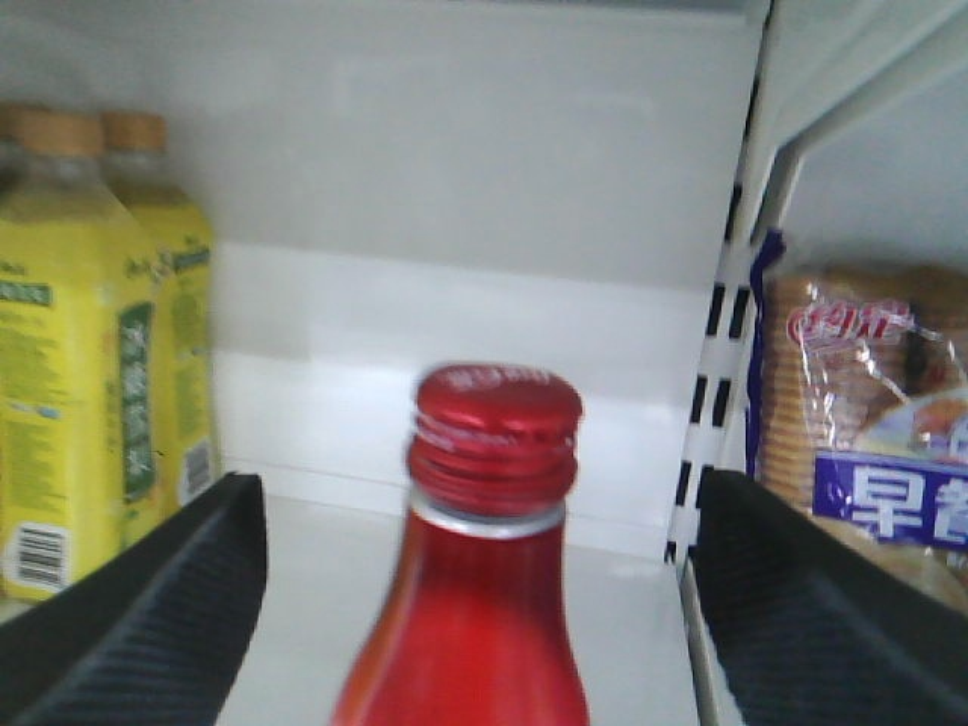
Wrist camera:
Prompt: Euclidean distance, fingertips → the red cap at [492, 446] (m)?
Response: It measures 0.019 m.

